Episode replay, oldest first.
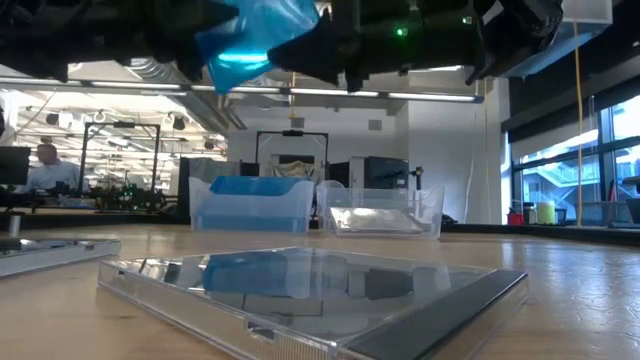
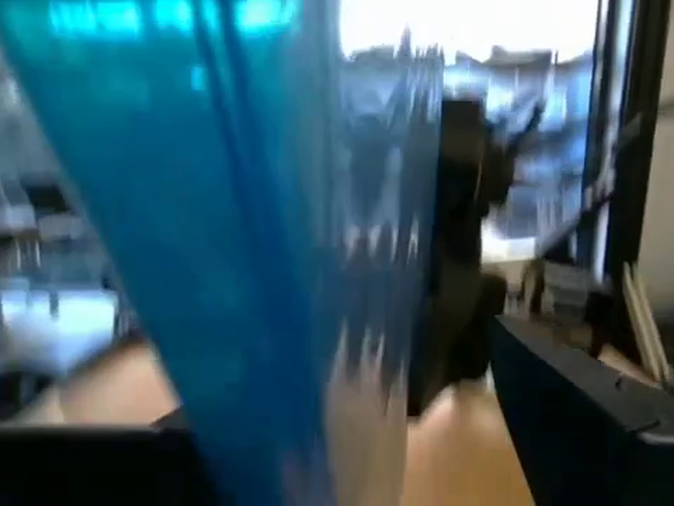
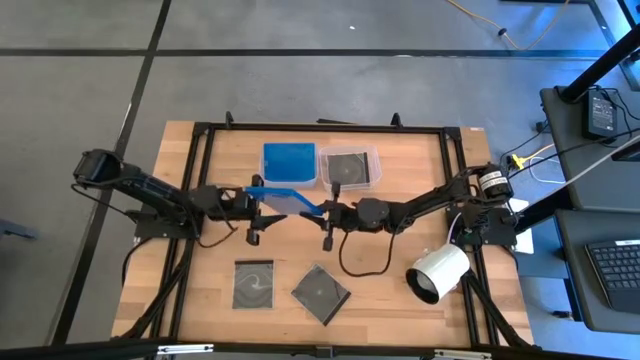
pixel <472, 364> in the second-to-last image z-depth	21.4 cm
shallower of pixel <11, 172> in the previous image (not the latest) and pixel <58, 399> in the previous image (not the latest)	pixel <58, 399> in the previous image (not the latest)
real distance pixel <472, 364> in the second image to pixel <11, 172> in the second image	341.5 cm
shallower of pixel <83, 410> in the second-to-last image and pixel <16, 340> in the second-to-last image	pixel <83, 410> in the second-to-last image
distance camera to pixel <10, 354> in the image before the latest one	272.7 cm
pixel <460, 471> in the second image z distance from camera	40.6 cm
